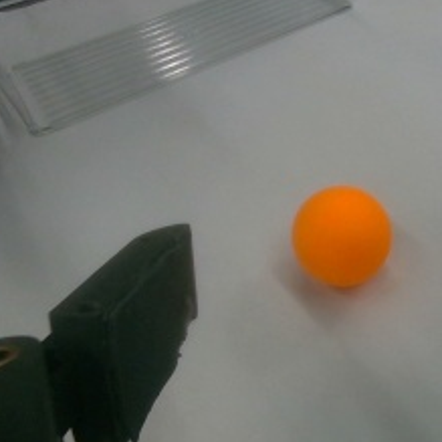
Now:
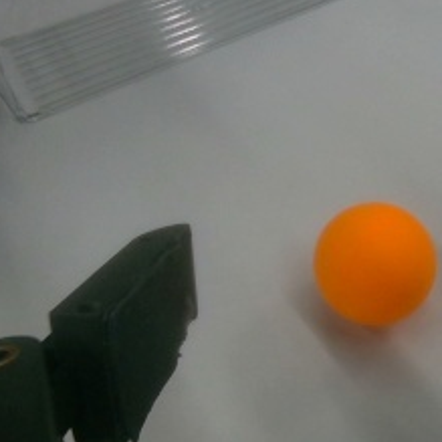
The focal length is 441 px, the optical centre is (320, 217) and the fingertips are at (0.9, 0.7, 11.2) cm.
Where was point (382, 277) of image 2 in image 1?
[348, 246]
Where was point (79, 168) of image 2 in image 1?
[88, 172]
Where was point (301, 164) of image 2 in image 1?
[282, 164]
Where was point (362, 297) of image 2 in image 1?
[333, 263]
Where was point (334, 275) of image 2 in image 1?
[309, 249]
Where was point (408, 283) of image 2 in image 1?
[370, 251]
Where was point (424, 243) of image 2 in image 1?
[383, 219]
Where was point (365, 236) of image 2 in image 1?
[333, 215]
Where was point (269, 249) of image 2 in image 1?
[255, 234]
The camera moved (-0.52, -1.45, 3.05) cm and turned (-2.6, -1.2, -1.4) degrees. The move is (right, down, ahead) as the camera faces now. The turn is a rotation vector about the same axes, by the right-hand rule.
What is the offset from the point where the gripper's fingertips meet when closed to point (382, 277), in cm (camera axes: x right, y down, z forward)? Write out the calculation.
Match in image 1: (348, 246)
Lens distortion: small
Corrected for the turn = (348, 246) rotated by (2.6, 1.2, 1.4) degrees = (357, 227)
Shift in y = 227 - 277 = -50 px
Pixels from centre = 227 - 217 = 10 px
Depth = (focal length × move down - pixels from centre × move ahead) / shift = (441 × (-1.45) - 10 × 3.05) / (-50) = (-639.45 - 30.5) / (-50) = -669.95 / (-50) = 13.4 cm
Right of the camera = (x - centre x) × depth / focal length = (382 - 320) × 13.4 / 441 = 1.9 cm
Down from the camera = (y - centre y) × depth / focal length = (277 - 217) × 13.4 / 441 = 1.8 cm
Offset = (right, down, depth) - fingertips = (1.9, 1.8, 13.4) - (0.9, 0.7, 11.2) = (1.0, 1.1, 2.2) cm
Between the fingers? no
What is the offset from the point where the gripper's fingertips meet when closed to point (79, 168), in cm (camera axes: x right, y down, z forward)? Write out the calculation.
Match in image 1: (88, 172)
Lens distortion: small
Corrected for the turn = (88, 172) rotated by (2.6, 1.2, 1.4) degrees = (100, 147)
Shift in x = 100 - 79 = 21 px
Pixels from centre = 100 - 320 = -220 px
Depth = (focal length × move right - pixels from centre × move ahead) / shift = (441 × (-0.52) - (-220) × 3.05) / 21 = (-229.32 - (-671)) / 21 = 441.68 / 21 = 21.0 cm
Right of the camera = (x - centre x) × depth / focal length = (79 - 320) × 21.0 / 441 = -11.5 cm
Down from the camera = (y - centre y) × depth / focal length = (168 - 217) × 21.0 / 441 = -2.3 cm
Offset = (right, down, depth) - fingertips = (-11.5, -2.3, 21.0) - (0.9, 0.7, 11.2) = (-12.4, -3.0, 9.8) cm
Between the fingers? no
